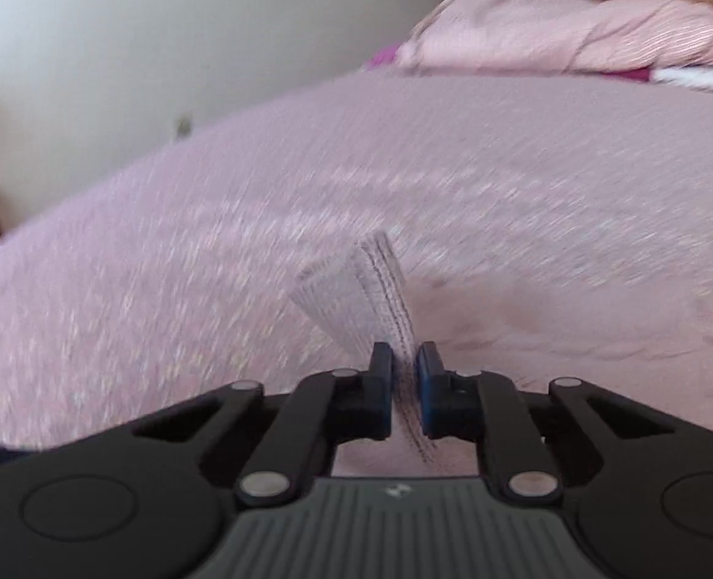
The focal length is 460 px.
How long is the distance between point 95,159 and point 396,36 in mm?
1869

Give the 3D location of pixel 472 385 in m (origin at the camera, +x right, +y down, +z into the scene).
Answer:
(0.025, 0.022, 0.097)

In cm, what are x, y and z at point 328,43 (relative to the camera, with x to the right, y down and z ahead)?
(-16.2, -121.3, 204.3)

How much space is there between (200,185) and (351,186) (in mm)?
203

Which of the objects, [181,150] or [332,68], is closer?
[181,150]

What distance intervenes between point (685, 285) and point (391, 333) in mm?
242

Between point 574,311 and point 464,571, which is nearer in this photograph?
point 464,571

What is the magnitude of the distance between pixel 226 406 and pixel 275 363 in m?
0.193

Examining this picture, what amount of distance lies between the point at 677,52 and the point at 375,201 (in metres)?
0.791

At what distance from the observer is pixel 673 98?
0.618 meters

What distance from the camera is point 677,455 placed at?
0.054 metres

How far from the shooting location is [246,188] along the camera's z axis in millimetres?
499

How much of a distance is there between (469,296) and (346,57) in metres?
2.241

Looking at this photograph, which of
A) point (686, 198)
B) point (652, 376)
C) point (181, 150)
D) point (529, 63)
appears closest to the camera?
point (652, 376)

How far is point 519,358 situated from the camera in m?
0.239

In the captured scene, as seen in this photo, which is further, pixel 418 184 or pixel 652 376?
pixel 418 184

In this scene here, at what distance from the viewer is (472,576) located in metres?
0.042

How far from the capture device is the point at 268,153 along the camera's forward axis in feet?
1.916

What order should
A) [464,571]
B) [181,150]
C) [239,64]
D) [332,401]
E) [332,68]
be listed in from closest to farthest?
[464,571], [332,401], [181,150], [239,64], [332,68]

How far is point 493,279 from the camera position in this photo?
11.71 inches

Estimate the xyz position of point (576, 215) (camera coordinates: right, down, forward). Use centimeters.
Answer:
(18.6, -6.1, 35.2)

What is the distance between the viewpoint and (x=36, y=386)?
0.277m

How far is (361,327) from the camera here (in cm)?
14.6
